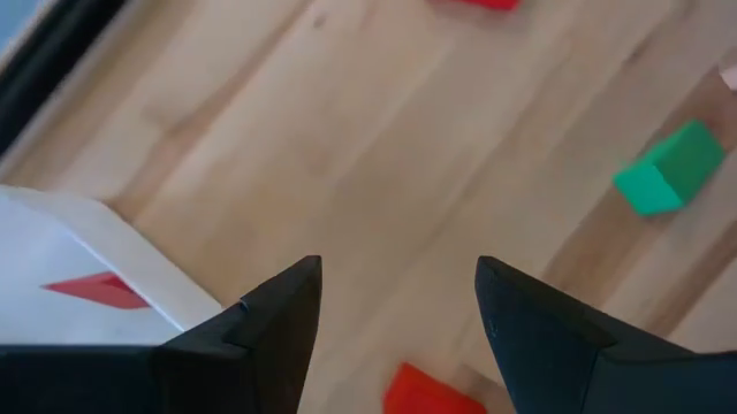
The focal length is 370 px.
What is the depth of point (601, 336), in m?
0.063
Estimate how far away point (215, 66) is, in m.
0.240
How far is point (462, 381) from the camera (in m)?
0.237
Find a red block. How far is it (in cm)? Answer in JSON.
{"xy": [418, 396], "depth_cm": 23.1}
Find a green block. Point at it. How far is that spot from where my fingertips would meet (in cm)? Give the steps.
Where the fingertips would meet: at (405, 275), depth ~ 11.0 cm
Green block: at (661, 182), depth ~ 21.3 cm
Ahead = object depth - fingertip depth = 21.3 - 11.0 = 10.3 cm
Right of the fingertips ~ 15.7 cm
Down from the fingertips ~ -3.5 cm
Distance = sqrt(ahead**2 + right**2 + down**2) = sqrt(10.3**2 + 15.7**2 + (-3.5)**2) = 19.1 cm
